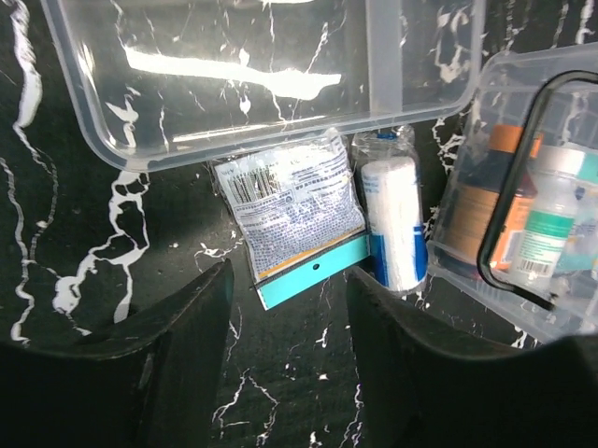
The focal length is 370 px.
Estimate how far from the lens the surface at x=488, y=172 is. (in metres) 0.224
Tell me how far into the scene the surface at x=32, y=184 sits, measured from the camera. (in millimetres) 161
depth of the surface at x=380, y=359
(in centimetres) 9.0
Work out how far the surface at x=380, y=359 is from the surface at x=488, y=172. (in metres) 0.179
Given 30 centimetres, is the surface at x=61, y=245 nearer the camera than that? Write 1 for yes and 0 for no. 1
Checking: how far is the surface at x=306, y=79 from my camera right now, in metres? 0.193
